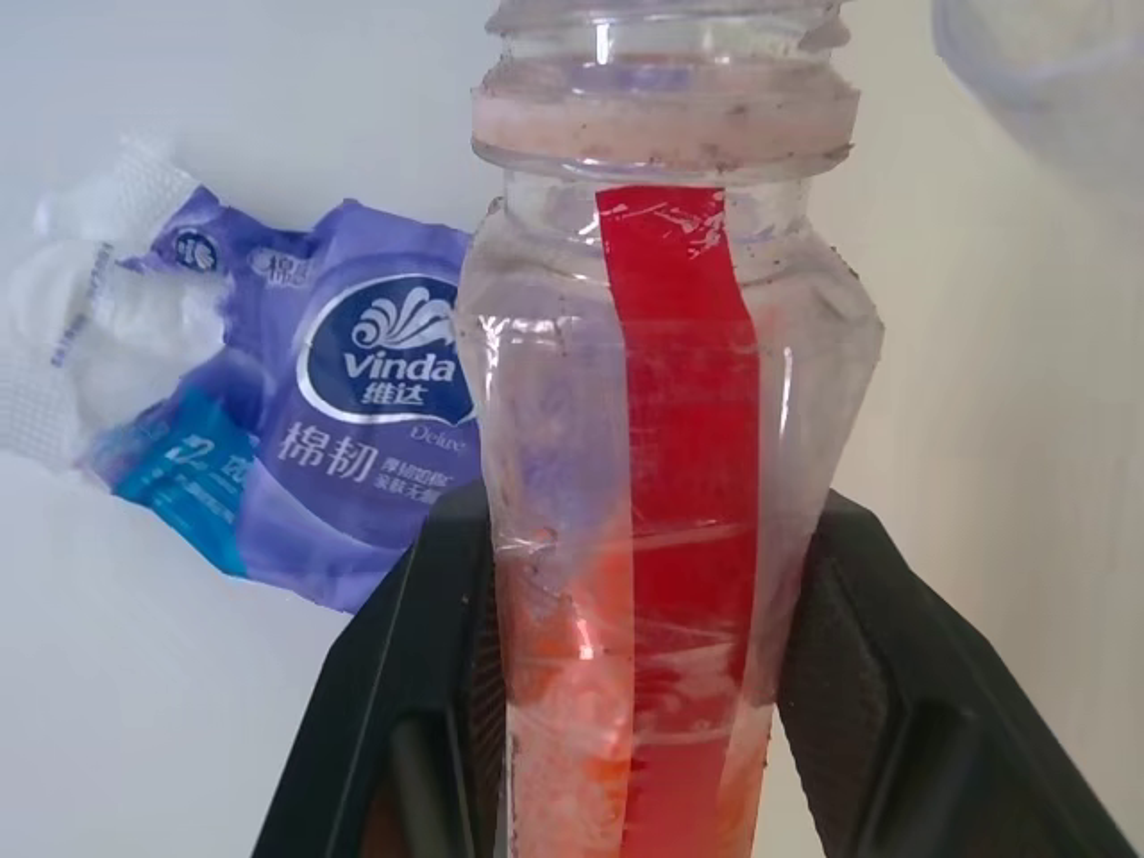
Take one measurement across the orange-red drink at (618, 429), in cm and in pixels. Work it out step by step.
Real size ≈ 3.6 cm
Opposite edges: (481, 429), (849, 429)
Size in the image = 849 - 481 = 368 px
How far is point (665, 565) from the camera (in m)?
0.068
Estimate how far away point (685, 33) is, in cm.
6.2
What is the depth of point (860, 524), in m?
0.074
